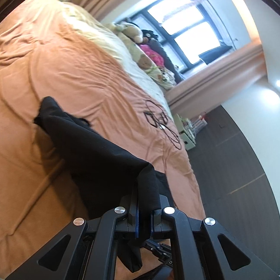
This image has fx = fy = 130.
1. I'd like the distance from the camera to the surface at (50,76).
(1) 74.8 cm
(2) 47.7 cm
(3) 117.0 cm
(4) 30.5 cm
(4) 30.5 cm
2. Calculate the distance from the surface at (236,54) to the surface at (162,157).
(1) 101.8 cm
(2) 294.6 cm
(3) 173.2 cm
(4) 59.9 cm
(3) 173.2 cm
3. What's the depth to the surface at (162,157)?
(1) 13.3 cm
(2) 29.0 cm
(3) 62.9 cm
(3) 62.9 cm
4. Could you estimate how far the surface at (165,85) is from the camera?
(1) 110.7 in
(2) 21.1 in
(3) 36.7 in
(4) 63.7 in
(4) 63.7 in
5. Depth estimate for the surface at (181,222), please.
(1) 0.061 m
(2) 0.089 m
(1) 0.061 m
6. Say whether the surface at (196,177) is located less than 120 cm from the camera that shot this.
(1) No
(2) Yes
(1) No
